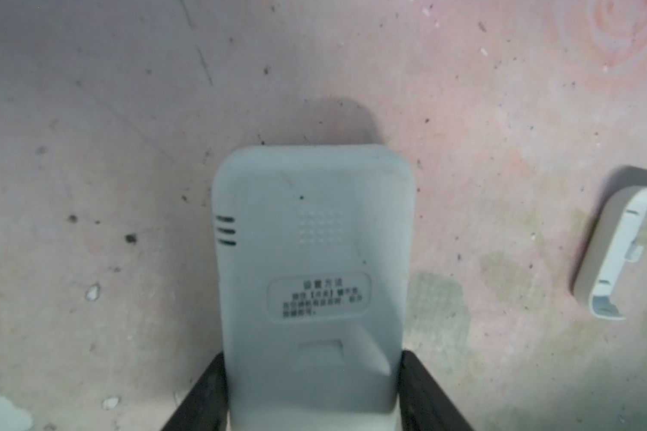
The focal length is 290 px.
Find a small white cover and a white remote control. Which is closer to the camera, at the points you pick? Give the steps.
Small white cover: at (612, 255), depth: about 12.6 cm
White remote control: at (312, 237), depth: about 7.1 cm
Depths: 7.1 < 12.6
Closer: white remote control
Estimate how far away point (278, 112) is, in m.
0.080
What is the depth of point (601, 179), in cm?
11.6
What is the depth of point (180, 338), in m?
0.089
